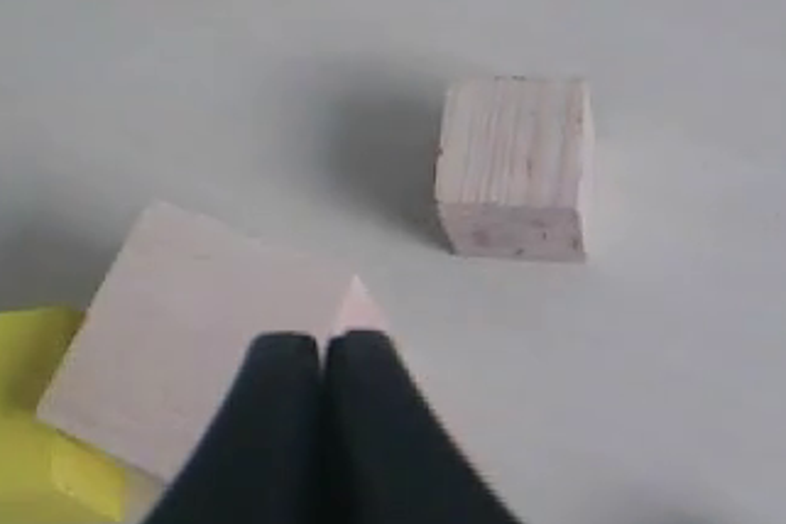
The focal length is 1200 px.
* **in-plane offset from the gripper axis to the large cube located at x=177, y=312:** left 0.040 meters; down 0.130 meters
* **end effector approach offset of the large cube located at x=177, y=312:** 0.238 meters
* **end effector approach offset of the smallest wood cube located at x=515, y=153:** 0.283 meters
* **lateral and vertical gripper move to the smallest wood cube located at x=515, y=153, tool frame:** right 0.074 meters; down 0.094 meters
